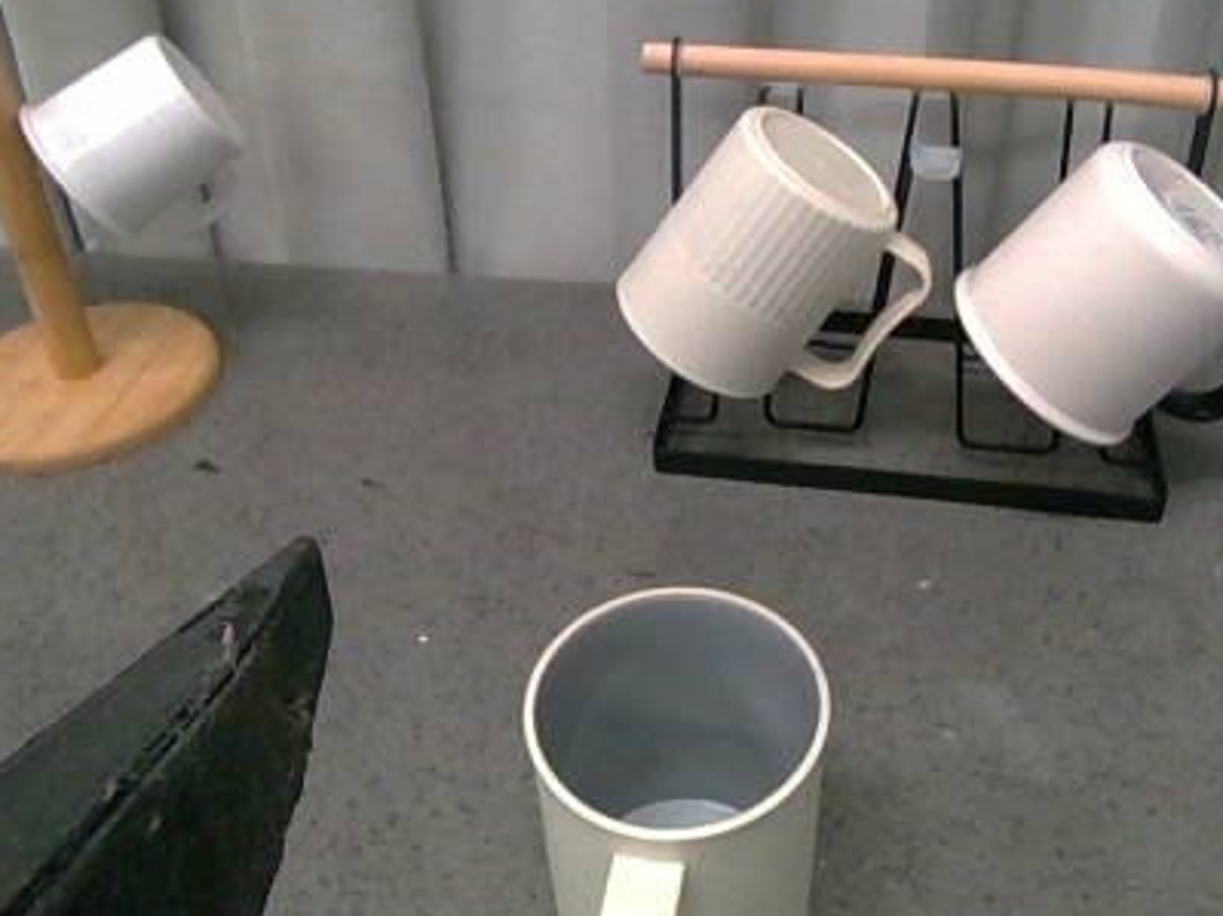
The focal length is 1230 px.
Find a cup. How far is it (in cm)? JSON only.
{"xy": [675, 788], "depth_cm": 40.2}
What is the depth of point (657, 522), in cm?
52.5
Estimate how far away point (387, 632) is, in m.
0.471
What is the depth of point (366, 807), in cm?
40.6
